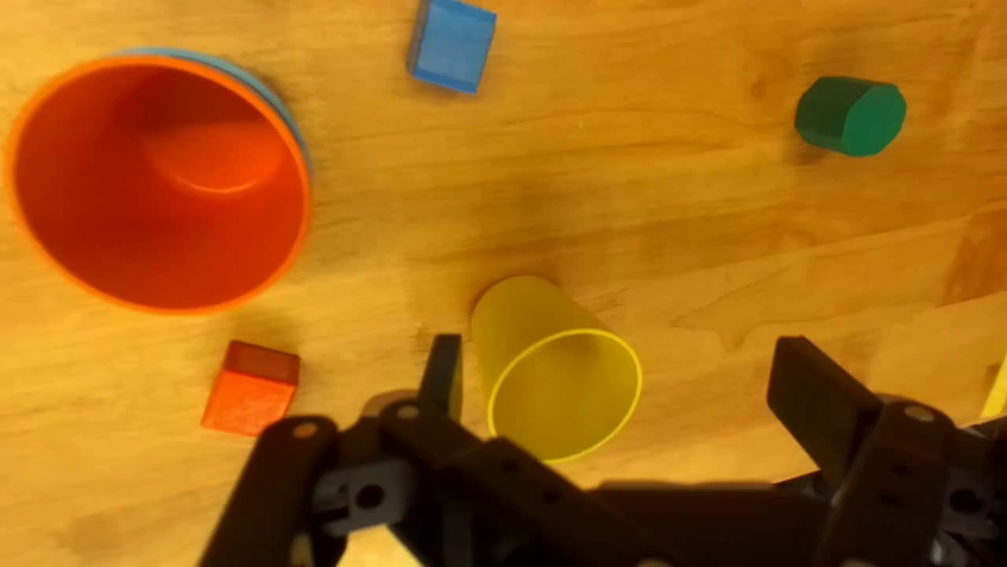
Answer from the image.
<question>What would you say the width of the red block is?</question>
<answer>36 mm</answer>
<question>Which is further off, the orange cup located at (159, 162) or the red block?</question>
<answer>the red block</answer>
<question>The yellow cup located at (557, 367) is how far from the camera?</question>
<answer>324 mm</answer>
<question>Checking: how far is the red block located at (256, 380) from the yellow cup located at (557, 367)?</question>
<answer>157 mm</answer>
